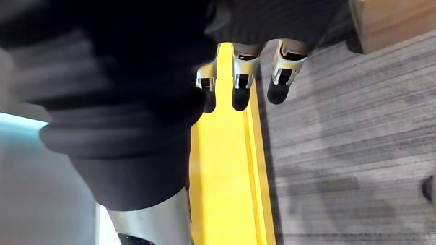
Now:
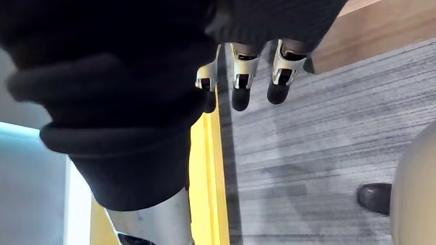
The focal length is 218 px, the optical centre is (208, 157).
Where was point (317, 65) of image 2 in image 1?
[367, 42]
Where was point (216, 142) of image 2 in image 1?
[254, 132]
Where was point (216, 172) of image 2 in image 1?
[257, 164]
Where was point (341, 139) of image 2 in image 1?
[400, 125]
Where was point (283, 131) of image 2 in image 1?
[327, 119]
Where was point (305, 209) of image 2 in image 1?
[358, 205]
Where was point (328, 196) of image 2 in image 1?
[385, 190]
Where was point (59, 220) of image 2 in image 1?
[90, 219]
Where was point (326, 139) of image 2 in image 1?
[381, 125]
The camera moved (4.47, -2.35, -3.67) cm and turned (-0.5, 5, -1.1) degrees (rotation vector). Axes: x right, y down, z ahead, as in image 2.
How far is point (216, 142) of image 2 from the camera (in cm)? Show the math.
Same point in image 1: (254, 132)
Lens distortion: small
Without the rotation = (254, 132) rotated by (0.5, -5, 1.1) degrees = (235, 131)
Parallax in x = 235 - 216 = 19 px
Pixels from centre = 235 - 208 = 27 px
Depth = (focal length * move right - pixels from centre * move ahead) / parallax = (218 * 4.47 - 27 * (-3.67)) / 19 = (974.46 - (-99.09)) / 19 = 1073.55 / 19 = 56.5 cm
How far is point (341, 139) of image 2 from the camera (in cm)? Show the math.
Same point in image 1: (400, 125)
Lens distortion: small
Without the rotation = (400, 125) rotated by (0.5, -5, 1.1) degrees = (369, 129)
Parallax in x = 369 - 341 = 28 px
Pixels from centre = 369 - 208 = 161 px
Depth = (focal length * move right - pixels from centre * move ahead) / parallax = (218 * 4.47 - 161 * (-3.67)) / 28 = (974.46 - (-590.87)) / 28 = 1565.33 / 28 = 55.9 cm
